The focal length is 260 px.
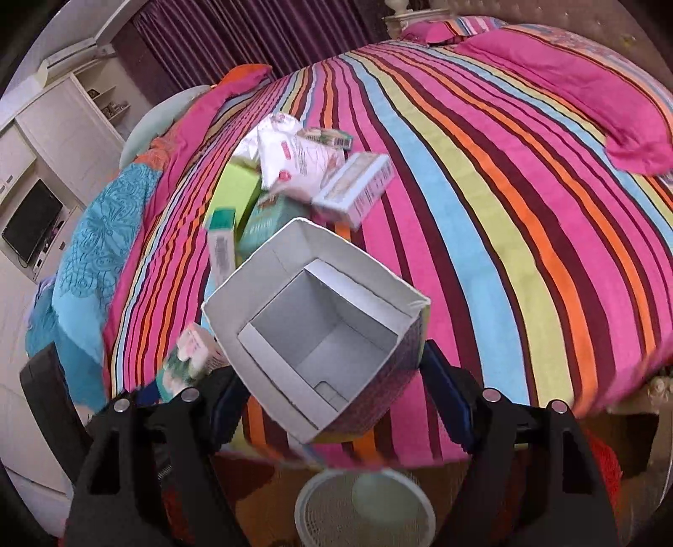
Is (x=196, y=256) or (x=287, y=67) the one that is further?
(x=287, y=67)

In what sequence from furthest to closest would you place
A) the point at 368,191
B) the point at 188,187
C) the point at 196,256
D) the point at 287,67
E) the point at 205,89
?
the point at 287,67, the point at 205,89, the point at 188,187, the point at 196,256, the point at 368,191

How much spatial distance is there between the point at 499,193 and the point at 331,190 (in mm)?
167

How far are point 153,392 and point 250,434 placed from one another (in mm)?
97

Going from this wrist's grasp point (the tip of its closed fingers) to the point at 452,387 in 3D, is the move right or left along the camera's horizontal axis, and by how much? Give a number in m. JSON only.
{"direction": "right", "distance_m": 0.038}

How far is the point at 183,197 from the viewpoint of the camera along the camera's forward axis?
20.63 inches

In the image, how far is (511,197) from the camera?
19.7cm

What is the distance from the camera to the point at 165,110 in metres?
0.642

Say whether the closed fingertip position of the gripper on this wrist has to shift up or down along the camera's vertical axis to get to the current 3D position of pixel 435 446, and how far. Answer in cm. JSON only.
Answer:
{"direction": "down", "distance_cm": 8.1}

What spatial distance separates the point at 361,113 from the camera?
1.297 feet

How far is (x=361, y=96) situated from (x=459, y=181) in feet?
1.210

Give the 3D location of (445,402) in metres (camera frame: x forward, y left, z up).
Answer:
(0.081, -0.038, -0.046)

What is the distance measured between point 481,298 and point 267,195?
0.231 meters

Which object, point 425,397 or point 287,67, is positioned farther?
point 287,67

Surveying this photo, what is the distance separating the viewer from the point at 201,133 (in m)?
0.668

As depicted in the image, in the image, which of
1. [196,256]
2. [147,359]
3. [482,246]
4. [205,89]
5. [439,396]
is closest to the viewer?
[439,396]

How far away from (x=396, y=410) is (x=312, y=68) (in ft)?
4.500

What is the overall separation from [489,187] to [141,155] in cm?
91.4

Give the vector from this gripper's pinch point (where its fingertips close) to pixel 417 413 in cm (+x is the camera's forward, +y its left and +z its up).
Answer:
(2.1, -5.0, -5.5)

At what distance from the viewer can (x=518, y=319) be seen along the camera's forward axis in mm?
147

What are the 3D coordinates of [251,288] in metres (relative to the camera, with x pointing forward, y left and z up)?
(0.093, 0.034, -0.005)

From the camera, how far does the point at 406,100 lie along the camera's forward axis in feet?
1.221

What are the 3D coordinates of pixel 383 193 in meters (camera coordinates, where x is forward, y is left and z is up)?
(0.260, -0.044, 0.087)

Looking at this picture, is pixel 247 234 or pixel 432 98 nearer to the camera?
pixel 247 234

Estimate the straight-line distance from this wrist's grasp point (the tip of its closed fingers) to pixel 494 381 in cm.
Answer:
10.5

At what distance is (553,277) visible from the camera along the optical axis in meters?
0.148

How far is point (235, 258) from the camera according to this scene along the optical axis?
0.229 meters
